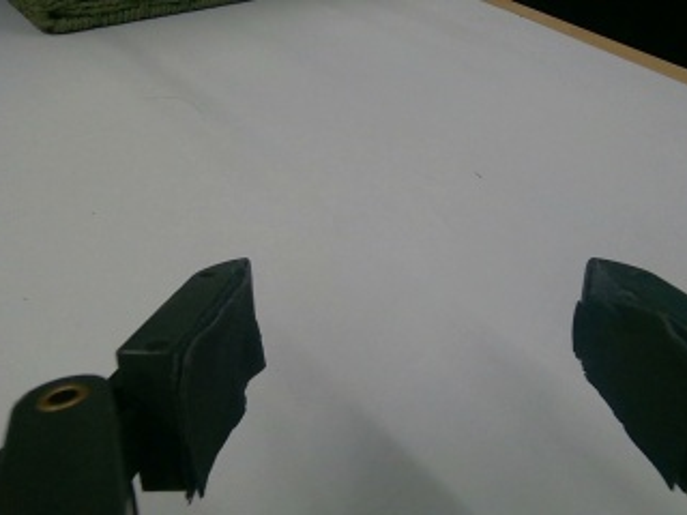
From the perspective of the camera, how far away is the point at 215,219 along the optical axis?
191mm

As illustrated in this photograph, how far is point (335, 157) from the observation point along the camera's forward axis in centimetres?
22.7

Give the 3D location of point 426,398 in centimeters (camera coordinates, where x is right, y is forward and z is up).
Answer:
(2.6, 14.2, -4.3)

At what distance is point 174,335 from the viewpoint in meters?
0.07

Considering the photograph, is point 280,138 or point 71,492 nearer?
point 71,492

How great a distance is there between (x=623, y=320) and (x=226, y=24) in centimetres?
33.1

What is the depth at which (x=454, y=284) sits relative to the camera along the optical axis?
0.17m

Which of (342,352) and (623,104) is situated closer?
(342,352)

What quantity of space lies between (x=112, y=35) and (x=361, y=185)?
0.685ft

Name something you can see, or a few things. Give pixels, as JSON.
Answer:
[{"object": "basket", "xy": [104, 9]}]

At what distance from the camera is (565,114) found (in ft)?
0.91

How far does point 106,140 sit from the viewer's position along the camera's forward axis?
0.22 metres

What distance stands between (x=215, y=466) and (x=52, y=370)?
59 millimetres

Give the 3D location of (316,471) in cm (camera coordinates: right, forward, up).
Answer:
(-0.7, 12.6, -5.8)

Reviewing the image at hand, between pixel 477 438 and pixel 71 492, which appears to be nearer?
pixel 71 492

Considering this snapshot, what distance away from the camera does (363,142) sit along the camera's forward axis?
0.24 metres

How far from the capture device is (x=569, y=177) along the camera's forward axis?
0.23 m

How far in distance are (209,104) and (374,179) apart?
10.3cm
